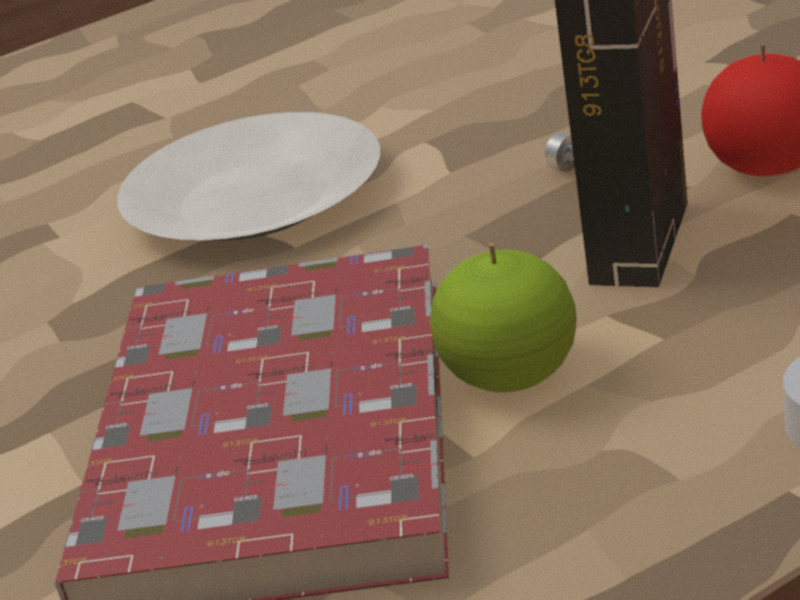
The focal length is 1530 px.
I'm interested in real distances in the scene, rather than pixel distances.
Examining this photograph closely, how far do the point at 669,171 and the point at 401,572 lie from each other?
291 millimetres

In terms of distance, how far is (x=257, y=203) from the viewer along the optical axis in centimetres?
95.6

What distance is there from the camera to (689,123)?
959 mm

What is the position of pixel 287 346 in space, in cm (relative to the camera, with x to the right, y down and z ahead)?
(-5.6, 2.3, 76.7)

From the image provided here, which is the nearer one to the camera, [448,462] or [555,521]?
[555,521]

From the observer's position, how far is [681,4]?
1.124 m

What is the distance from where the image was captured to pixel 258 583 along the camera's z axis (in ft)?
2.116

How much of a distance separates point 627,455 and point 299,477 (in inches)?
5.81

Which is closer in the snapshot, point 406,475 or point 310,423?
point 406,475

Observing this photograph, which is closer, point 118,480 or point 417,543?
point 417,543

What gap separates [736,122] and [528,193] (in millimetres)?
133

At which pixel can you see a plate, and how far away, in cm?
[249,176], 99.0 cm

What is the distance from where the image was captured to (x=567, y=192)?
90.9 centimetres

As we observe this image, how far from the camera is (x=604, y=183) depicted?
2.558 feet

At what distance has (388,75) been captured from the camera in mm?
1103

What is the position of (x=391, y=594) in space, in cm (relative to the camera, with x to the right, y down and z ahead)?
(-0.4, 12.3, 63.9)

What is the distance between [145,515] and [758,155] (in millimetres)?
401

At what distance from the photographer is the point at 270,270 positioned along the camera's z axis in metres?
0.836
